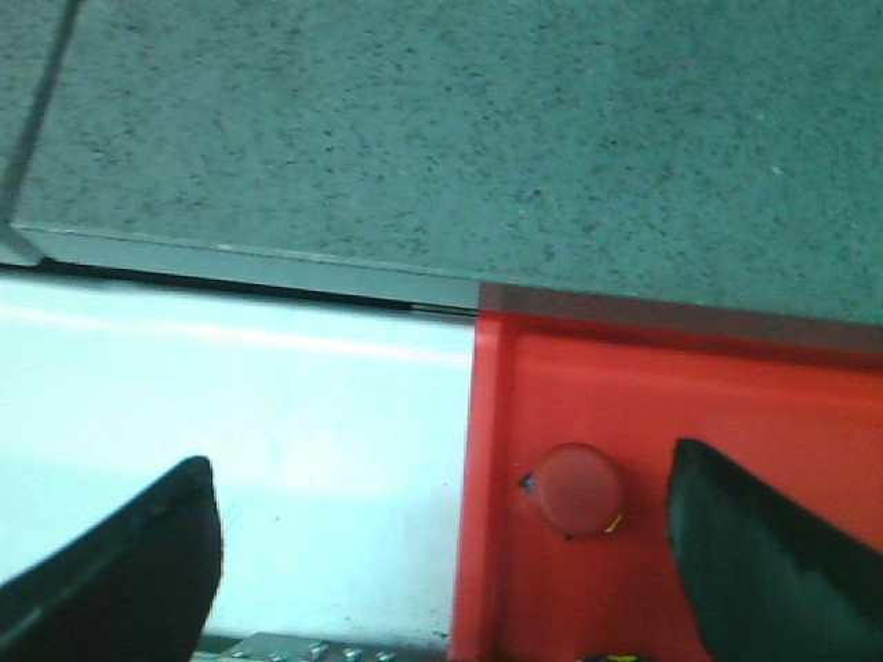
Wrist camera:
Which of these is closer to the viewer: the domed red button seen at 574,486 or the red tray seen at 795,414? the domed red button
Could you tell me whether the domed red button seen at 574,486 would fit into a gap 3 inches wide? yep
